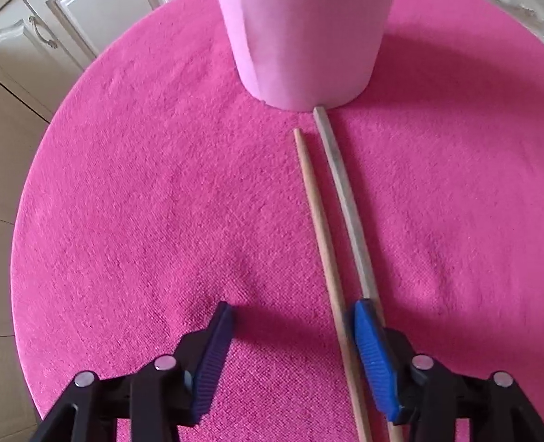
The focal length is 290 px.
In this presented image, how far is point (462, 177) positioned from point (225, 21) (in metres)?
0.139

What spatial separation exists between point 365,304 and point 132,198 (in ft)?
0.415

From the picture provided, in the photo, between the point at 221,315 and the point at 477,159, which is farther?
the point at 477,159

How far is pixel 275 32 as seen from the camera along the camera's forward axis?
0.093 m

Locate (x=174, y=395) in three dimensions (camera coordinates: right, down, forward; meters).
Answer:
(-0.028, 0.049, 0.067)

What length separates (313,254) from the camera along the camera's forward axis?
124 mm

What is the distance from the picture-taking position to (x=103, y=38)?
512 mm

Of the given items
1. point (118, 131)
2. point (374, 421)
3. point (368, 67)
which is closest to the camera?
point (374, 421)

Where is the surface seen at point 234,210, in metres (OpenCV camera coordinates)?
(-0.018, -0.005, 0.133)

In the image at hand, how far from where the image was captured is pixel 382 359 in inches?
3.06

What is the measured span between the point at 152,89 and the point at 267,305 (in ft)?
0.488

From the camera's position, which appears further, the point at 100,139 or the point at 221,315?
the point at 100,139

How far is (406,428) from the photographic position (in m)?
0.098

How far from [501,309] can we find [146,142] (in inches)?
8.44

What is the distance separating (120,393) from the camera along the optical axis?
6.6cm

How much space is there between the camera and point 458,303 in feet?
0.365

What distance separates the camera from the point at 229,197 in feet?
0.443

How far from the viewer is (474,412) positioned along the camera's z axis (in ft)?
0.175

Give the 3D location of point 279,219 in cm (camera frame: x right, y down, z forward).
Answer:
(0.3, -0.1, 13.0)

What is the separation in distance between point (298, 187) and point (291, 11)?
78 mm

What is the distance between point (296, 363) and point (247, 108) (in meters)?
0.130

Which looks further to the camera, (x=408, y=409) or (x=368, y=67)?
(x=368, y=67)

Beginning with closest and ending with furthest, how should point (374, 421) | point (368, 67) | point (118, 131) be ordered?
1. point (374, 421)
2. point (368, 67)
3. point (118, 131)
